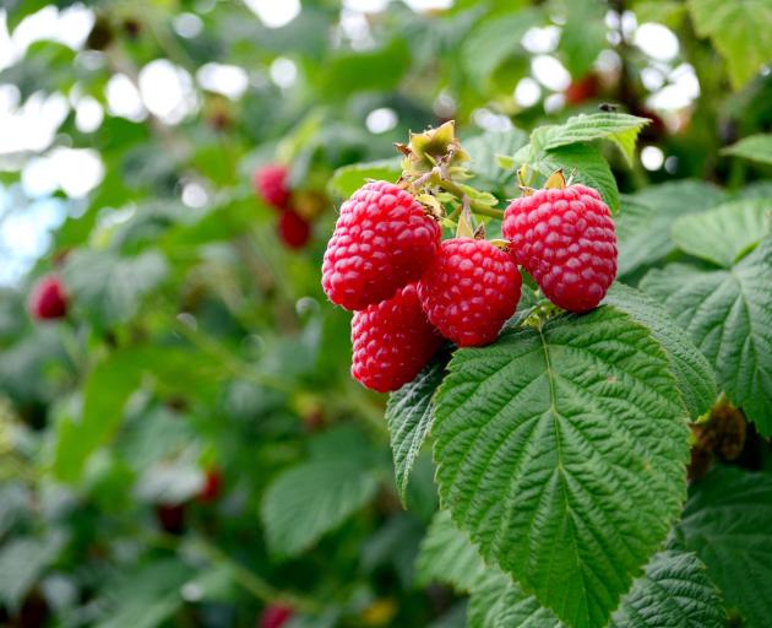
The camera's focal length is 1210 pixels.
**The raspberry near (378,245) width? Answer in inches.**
0.7 inches

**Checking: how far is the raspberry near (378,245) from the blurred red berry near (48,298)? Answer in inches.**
12.0 inches

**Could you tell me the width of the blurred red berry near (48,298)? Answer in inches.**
0.7 inches

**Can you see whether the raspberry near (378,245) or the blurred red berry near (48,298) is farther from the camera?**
the blurred red berry

